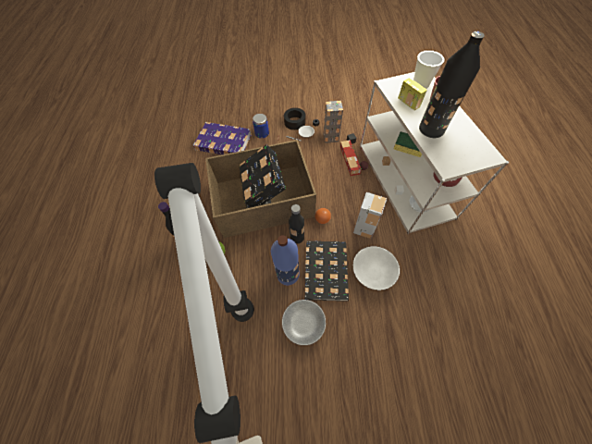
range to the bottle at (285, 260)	0.92 m
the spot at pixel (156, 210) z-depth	1.32 m
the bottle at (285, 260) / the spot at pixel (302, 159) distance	0.48 m
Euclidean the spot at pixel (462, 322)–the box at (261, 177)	0.91 m
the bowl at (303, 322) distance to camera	1.06 m
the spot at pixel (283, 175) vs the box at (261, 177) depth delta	0.23 m
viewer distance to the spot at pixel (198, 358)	0.53 m
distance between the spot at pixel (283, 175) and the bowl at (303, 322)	0.68 m
